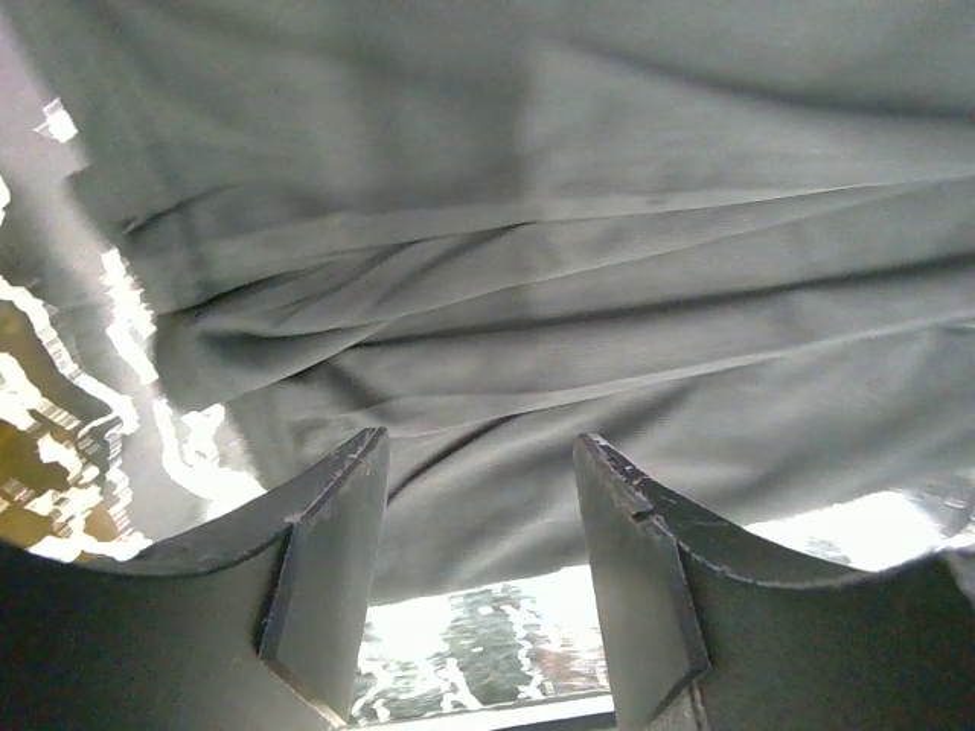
The cloth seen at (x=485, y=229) within 1.1 inches of the fingers' ends? Yes or no?
No

